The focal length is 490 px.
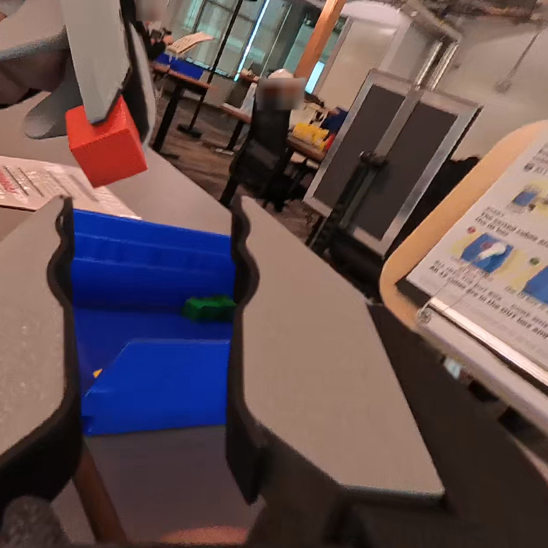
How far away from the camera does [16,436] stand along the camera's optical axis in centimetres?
6.3

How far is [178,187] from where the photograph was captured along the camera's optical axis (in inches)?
43.49

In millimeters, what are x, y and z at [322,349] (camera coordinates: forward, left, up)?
(88, -7, -12)

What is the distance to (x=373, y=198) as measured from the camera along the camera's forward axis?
1053mm

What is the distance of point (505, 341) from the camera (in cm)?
46.6

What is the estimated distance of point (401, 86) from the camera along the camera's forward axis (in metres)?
1.026

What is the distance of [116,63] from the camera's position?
14.9cm

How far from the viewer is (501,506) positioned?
7.1cm

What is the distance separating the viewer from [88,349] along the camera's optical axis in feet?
1.451

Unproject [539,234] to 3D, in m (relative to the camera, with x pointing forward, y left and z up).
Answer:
(0.491, -0.216, 0.036)

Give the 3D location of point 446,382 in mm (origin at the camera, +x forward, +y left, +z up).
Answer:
(87, -25, -17)

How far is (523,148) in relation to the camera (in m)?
0.528
